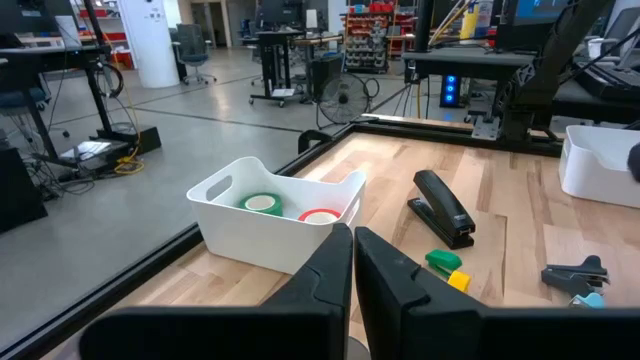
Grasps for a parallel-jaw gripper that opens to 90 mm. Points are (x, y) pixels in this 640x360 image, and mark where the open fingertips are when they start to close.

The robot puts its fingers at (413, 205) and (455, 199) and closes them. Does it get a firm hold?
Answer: Yes

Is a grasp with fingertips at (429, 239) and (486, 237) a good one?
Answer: No

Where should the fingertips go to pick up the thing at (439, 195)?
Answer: [[419, 220], [473, 215]]

